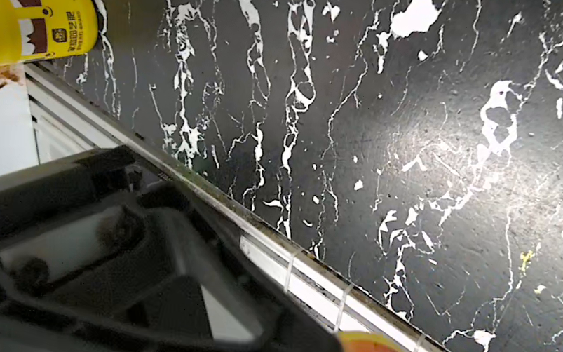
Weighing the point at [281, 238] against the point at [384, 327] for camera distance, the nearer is the point at [384, 327].
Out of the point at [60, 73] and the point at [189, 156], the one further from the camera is the point at [60, 73].
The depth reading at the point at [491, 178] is 11.2 inches.
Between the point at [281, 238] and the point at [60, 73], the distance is 14.5 inches.
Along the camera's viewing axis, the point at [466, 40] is 10.7 inches out.
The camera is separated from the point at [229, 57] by 16.5 inches.
